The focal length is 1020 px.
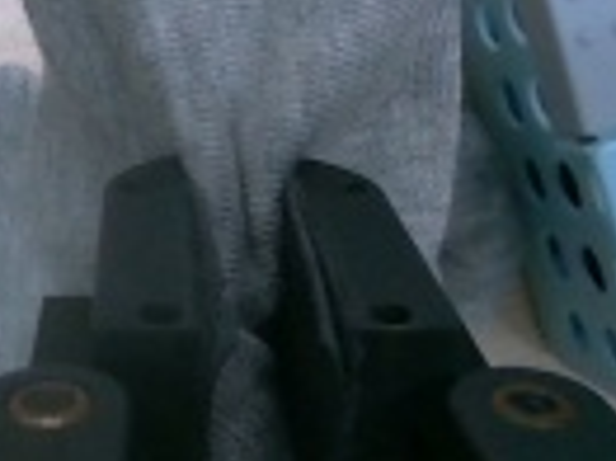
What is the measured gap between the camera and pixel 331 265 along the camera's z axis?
0.089m

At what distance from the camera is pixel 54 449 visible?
2.59 inches

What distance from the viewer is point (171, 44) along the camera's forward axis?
104mm

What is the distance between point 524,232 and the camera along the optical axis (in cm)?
20.9

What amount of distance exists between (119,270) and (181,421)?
14 mm

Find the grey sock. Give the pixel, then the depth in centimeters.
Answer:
(176, 87), 10.5 centimeters

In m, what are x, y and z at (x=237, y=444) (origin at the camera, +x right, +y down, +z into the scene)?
(-0.007, 0.020, 0.097)

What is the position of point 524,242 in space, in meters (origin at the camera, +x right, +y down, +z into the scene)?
(0.041, 0.002, 0.211)

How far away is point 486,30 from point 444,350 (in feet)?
0.406

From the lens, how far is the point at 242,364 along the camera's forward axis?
10.0 cm

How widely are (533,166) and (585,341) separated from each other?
0.034 meters

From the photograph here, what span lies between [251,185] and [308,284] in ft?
0.076

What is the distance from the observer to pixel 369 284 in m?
0.086

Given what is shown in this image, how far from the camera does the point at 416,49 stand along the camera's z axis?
0.405 feet

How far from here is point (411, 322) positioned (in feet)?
0.268
